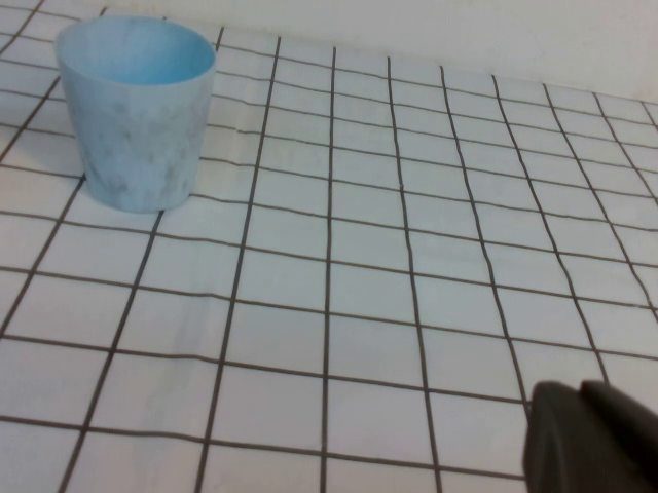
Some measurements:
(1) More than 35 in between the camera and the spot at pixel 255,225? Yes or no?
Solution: No
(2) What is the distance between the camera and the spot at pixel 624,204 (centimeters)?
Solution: Looks like 45.7 cm.
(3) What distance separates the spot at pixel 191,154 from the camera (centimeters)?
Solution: Its depth is about 33.7 cm.
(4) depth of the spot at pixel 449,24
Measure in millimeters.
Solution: It's about 552 mm away.
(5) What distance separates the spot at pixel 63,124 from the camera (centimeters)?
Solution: It's about 40.1 cm away.
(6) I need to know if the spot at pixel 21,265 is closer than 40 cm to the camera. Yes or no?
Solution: Yes
